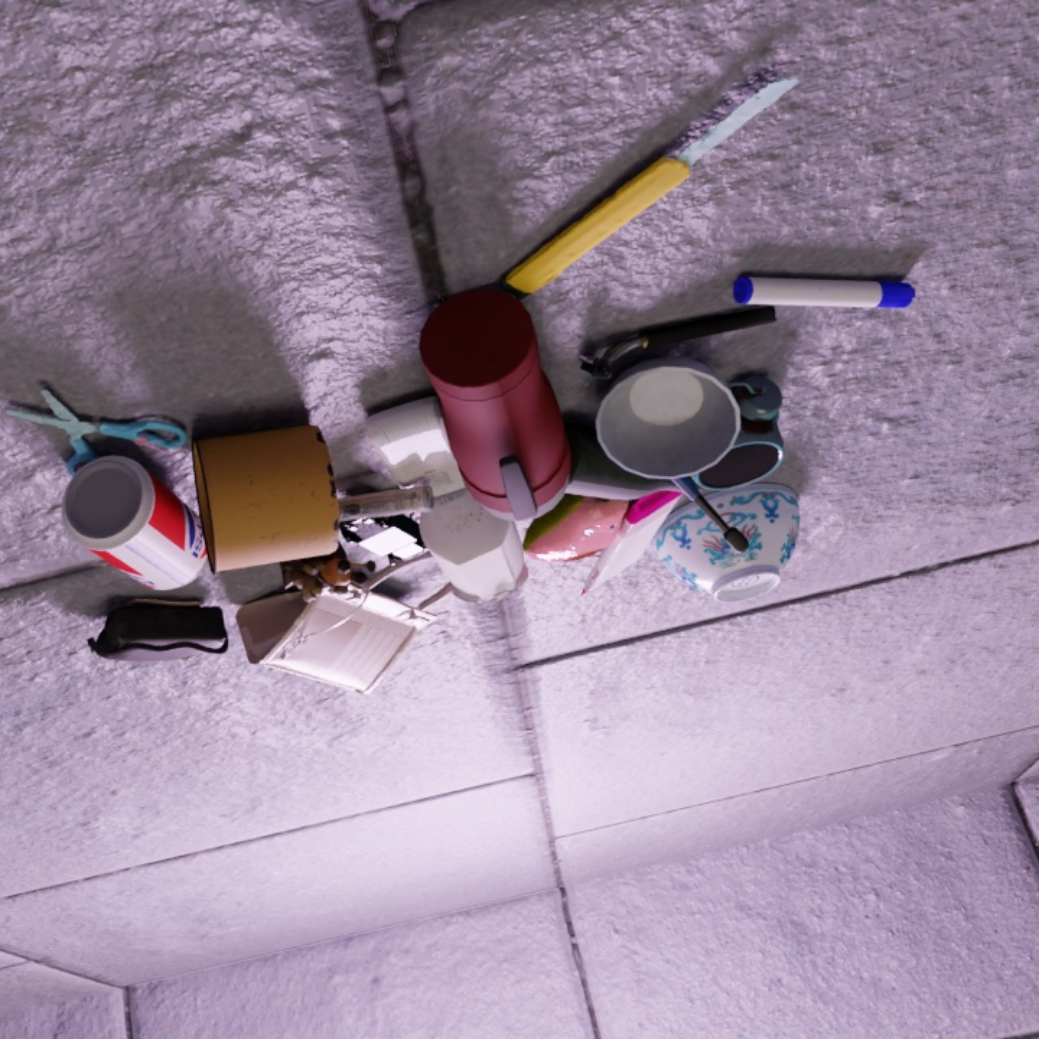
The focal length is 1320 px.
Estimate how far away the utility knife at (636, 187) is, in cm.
80.5
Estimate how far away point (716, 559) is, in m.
1.24
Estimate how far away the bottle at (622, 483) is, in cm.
109.2
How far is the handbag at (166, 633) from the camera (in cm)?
121.3
